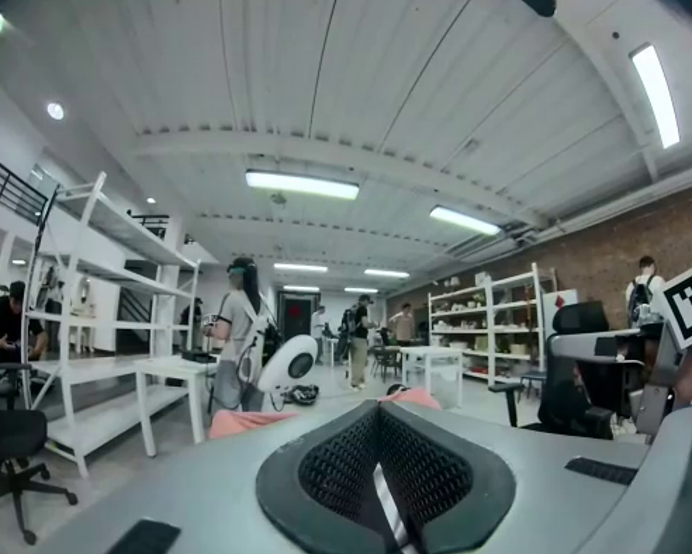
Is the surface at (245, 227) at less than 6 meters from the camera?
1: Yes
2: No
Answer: 1
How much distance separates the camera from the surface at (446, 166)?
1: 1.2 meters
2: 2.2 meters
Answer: 2
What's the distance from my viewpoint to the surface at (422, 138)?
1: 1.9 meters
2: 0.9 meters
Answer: 1
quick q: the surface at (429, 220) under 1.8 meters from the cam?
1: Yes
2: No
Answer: 2
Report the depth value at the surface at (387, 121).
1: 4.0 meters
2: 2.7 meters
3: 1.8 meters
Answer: 3
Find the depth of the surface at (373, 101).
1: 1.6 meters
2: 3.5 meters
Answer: 1
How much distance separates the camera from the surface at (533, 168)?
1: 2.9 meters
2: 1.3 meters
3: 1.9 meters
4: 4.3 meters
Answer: 3
